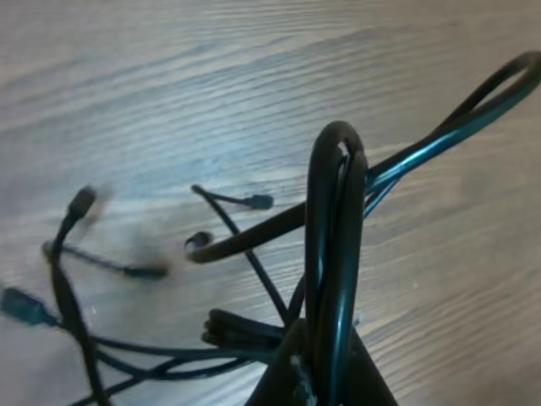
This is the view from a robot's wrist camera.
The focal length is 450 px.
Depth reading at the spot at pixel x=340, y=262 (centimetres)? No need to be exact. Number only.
7
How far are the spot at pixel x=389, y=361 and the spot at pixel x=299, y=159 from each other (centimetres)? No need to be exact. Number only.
21
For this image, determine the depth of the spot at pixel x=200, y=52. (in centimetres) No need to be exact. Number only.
40
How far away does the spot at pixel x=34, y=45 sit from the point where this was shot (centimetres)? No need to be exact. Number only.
38
